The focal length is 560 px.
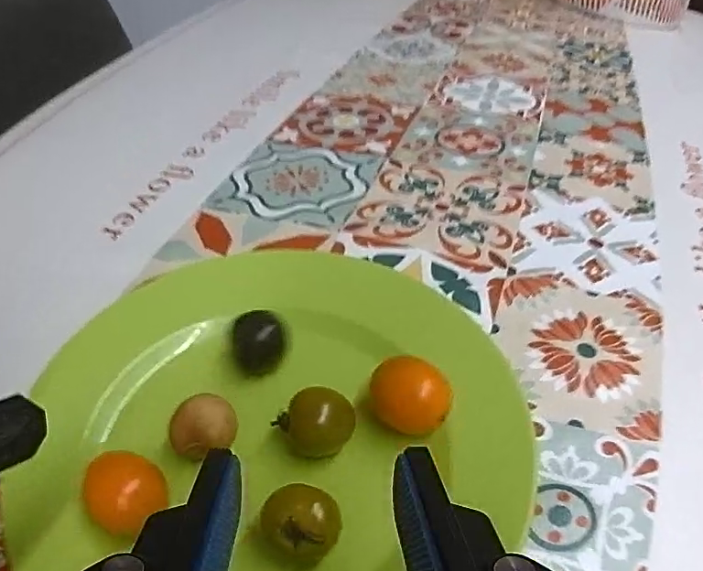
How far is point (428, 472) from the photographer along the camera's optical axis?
0.106 meters

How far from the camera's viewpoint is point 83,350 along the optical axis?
24.6 cm

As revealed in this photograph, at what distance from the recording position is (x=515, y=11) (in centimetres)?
68.2

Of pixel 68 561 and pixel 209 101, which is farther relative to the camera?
pixel 209 101

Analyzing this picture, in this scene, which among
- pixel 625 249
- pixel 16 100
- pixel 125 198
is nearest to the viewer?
pixel 625 249

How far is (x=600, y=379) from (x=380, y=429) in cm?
11.0

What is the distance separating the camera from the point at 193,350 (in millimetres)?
260

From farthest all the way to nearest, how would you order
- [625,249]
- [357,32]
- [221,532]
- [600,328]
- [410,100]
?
1. [357,32]
2. [410,100]
3. [625,249]
4. [600,328]
5. [221,532]

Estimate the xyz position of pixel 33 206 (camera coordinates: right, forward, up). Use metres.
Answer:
(-0.242, 0.381, 0.063)

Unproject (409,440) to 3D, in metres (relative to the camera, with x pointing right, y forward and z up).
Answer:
(0.024, 0.222, -0.063)

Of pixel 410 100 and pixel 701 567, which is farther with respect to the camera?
pixel 410 100

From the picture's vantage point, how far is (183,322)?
263 millimetres

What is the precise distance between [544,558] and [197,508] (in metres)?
0.153

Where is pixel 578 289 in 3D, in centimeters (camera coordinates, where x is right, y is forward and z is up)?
(12.4, 29.2, -0.1)

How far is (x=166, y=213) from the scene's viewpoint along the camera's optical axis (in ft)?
1.172

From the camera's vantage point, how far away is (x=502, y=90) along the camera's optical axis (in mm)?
478

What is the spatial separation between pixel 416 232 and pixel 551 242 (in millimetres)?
81

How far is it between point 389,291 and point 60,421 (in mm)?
163

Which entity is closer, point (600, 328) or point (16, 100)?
point (600, 328)

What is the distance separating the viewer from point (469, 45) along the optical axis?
57.3 cm

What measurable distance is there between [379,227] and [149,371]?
0.156m

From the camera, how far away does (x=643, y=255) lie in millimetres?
311

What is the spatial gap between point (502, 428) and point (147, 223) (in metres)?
0.256
